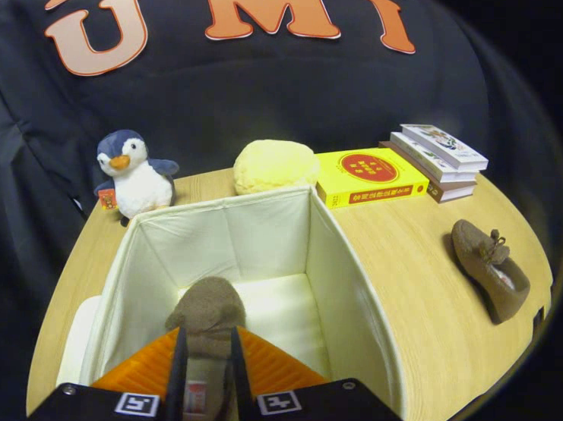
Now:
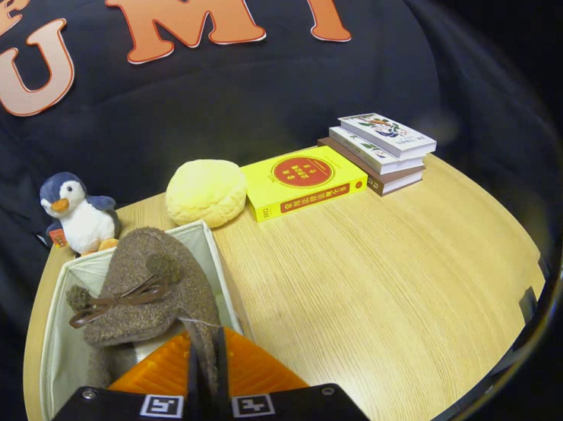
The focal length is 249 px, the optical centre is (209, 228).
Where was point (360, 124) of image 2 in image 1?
[422, 133]
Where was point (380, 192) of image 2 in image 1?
[438, 199]
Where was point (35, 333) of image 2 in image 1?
[63, 297]
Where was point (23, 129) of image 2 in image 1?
[80, 89]
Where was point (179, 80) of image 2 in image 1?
[253, 62]
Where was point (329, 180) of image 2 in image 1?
[394, 180]
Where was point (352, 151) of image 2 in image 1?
[414, 157]
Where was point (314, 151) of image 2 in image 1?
[378, 151]
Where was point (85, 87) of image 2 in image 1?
[155, 55]
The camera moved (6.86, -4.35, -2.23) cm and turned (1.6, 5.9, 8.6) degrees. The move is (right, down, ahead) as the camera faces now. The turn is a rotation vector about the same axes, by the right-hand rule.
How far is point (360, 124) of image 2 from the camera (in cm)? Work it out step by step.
In image 1: (422, 133)
Lens distortion: too large to triangulate
Depth by eye ≈ 50.3 cm
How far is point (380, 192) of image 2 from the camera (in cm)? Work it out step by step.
In image 1: (438, 199)
Lens distortion: too large to triangulate
Depth by eye ≈ 42.9 cm
